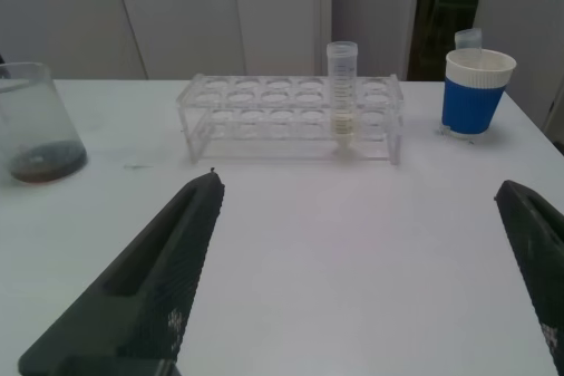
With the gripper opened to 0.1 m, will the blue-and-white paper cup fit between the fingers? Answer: Yep
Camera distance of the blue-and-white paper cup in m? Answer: Roughly 0.432 m
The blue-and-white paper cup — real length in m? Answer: Roughly 0.102 m
